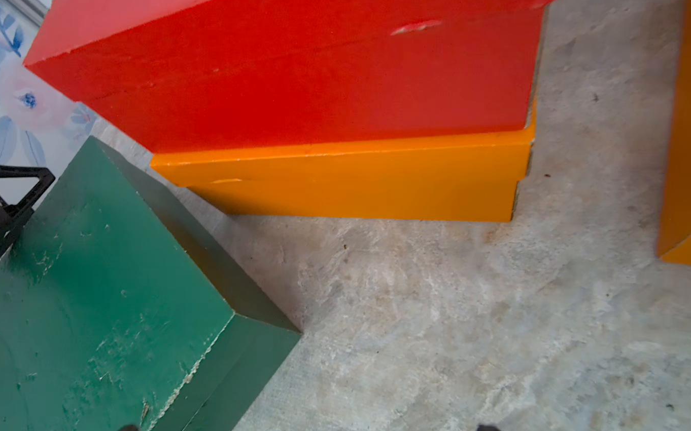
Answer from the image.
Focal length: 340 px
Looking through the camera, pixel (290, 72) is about 205 mm away.
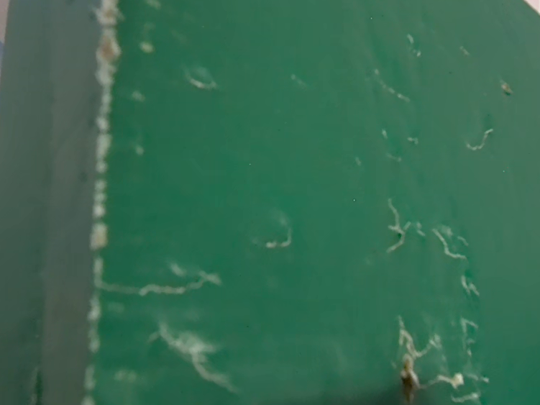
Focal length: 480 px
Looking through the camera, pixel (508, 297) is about 134 mm away.
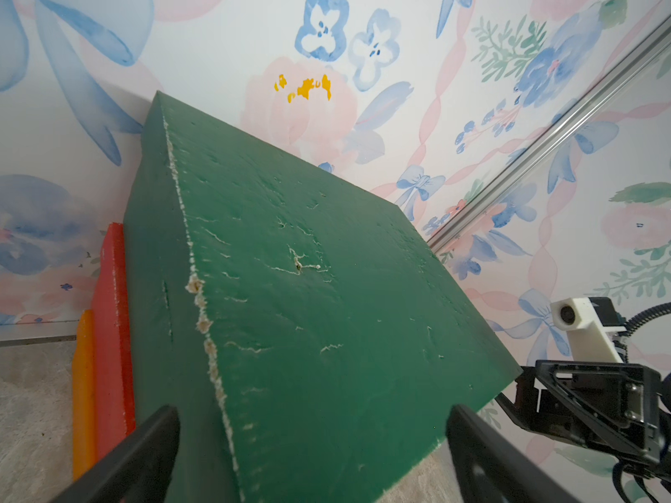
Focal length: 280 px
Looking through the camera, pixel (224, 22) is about 240 mm away.
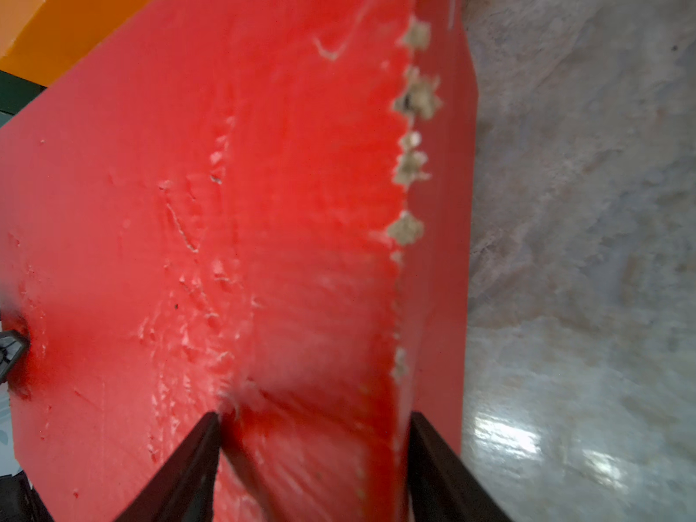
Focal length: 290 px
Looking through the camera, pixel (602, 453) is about 148 mm away.
